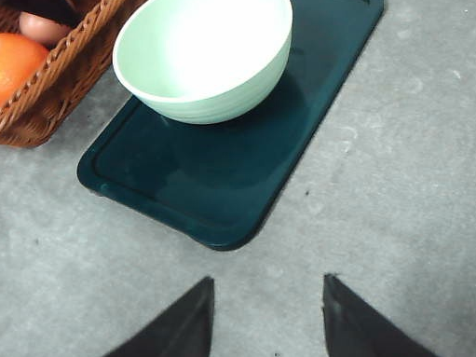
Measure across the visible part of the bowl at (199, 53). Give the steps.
True span ≈ 12.6 cm
Edge pixels: (114, 47), (289, 47)
Span in pixels = 289 - 114 = 175 px
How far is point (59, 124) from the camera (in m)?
0.372
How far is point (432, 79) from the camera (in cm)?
31.6
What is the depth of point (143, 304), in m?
0.274
